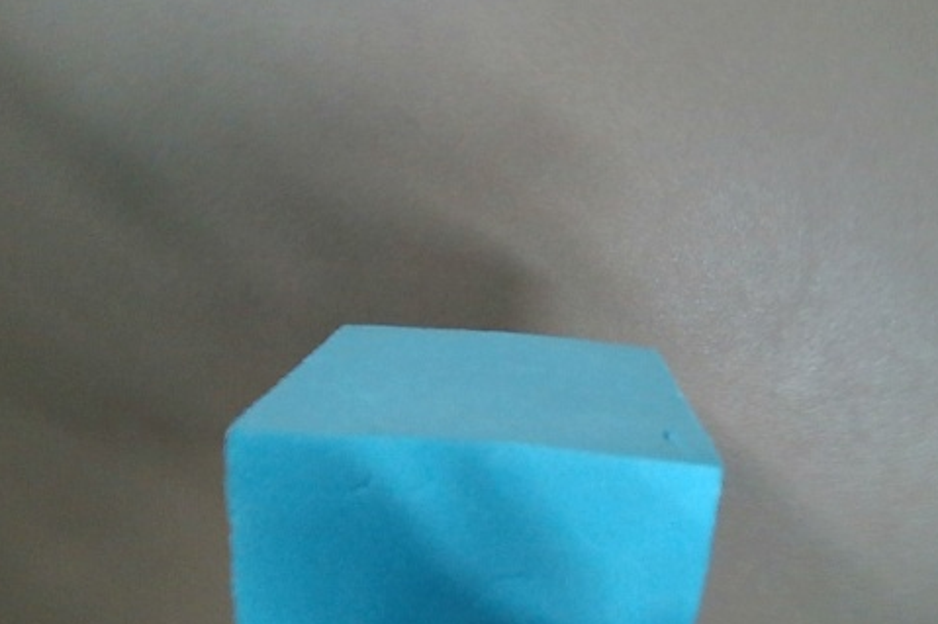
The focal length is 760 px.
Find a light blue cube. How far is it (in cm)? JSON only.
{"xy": [472, 513], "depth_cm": 9.5}
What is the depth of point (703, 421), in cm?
20.7
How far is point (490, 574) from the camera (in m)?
0.097
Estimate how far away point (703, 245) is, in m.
0.200
